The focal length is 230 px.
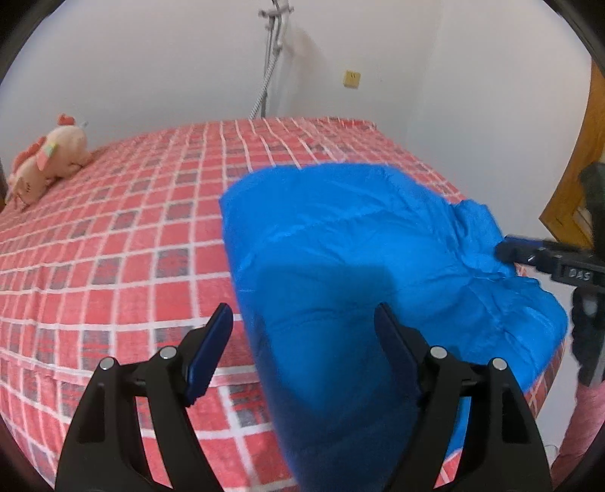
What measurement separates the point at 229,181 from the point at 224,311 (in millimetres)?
315

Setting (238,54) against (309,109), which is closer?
(238,54)

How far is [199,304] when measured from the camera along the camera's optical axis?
0.204 meters

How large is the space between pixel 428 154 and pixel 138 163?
1.494m

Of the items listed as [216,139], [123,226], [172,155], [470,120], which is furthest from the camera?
[470,120]

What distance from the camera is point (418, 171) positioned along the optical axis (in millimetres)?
532

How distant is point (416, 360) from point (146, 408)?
0.199 m

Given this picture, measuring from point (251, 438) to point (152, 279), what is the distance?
0.186 metres

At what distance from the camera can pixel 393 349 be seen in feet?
0.281

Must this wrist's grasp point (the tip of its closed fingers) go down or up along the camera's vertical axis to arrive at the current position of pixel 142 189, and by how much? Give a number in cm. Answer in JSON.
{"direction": "up", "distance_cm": 14.0}

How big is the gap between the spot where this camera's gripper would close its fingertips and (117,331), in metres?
0.188

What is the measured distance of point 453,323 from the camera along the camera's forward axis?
0.394 ft

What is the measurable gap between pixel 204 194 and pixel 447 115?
138.9 centimetres

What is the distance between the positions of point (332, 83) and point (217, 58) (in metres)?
0.587

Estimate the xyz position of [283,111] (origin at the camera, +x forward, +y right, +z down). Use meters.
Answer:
(1.030, -0.093, -0.695)

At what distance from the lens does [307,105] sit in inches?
40.75

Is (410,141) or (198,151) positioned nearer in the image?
(198,151)

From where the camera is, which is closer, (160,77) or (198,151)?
(198,151)

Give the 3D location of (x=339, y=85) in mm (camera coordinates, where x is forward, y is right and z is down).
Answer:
(988, 197, -854)

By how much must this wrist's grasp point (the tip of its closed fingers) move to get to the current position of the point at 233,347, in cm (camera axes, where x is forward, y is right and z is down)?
(5.0, -5.8, 5.0)

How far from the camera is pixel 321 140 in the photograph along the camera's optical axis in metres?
0.573

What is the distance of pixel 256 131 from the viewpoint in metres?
0.581

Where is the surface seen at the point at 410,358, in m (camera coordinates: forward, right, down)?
(0.071, 0.039, 0.040)

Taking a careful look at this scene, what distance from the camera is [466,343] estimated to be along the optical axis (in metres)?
0.108

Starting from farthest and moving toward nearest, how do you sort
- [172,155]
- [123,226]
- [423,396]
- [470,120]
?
[470,120] > [172,155] > [123,226] > [423,396]

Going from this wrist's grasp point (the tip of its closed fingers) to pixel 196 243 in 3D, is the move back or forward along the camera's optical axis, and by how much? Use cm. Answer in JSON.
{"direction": "forward", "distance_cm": 12.8}

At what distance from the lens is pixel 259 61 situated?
2.569 feet
